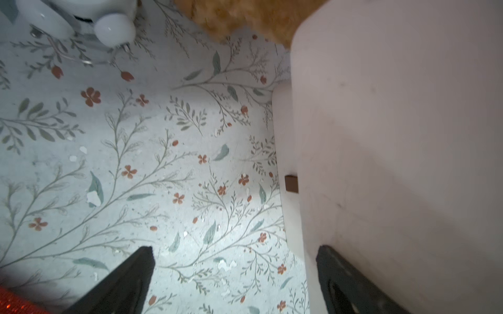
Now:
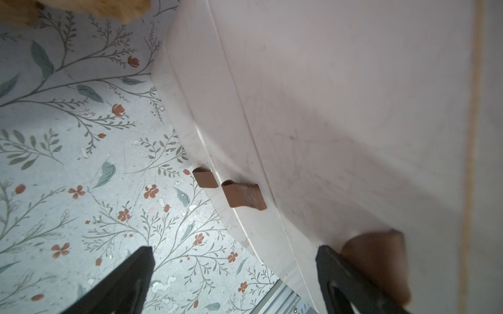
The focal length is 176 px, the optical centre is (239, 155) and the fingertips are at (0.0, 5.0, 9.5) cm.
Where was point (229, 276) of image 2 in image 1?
[273, 287]
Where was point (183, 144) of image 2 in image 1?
[276, 150]
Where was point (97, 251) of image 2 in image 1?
[197, 210]
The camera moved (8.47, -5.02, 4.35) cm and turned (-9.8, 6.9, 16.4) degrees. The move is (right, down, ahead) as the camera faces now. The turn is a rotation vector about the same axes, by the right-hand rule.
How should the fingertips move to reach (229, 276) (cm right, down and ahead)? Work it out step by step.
Same point in image 1: (273, 287)
Lens distortion: small
With the camera's turn undone = (273, 287) rotated by (9.8, -6.9, -16.4) degrees = (277, 233)
Disparity in x = 277 − 229 = 48 px
Pixels from centre = 277 − 239 = 38 px
Depth = (focal length × move right − pixels from centre × move ahead) / disparity = (176 × 8.47 − 38 × 4.35) / 48 = (1490.72 − 165.3) / 48 = 1325.42 / 48 = 27.6 cm
Right of the camera ≈ -1.6 cm
Down from the camera ≈ 17.9 cm
From the fingertips = (right, down, depth) − fingertips = (-1.6, 17.9, 27.6) − (0.0, 5.0, 9.5) = (-1.6, 12.9, 18.1) cm
Would closing now pinch that exact spot? no
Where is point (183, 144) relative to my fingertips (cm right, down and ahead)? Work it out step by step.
Same point in image 1: (276, 150)
Lens distortion: small
With the camera's turn undone = (276, 150) rotated by (9.8, -6.9, -16.4) degrees = (248, 113)
Disparity in x = 248 − 183 = 65 px
Pixels from centre = 248 − 239 = 9 px
Depth = (focal length × move right − pixels from centre × move ahead) / disparity = (176 × 8.47 − 9 × 4.35) / 65 = (1490.72 − 39.15) / 65 = 1451.57 / 65 = 22.3 cm
Right of the camera = (x − centre x) × depth / focal length = (183 − 239) × 22.3 / 176 = -7.1 cm
Down from the camera = (y − centre y) × depth / focal length = (144 − 155) × 22.3 / 176 = -1.4 cm
From the fingertips = (right, down, depth) − fingertips = (-7.1, -1.4, 22.3) − (0.0, 5.0, 9.5) = (-7.1, -6.4, 12.8) cm
Would closing now pinch that exact spot? no
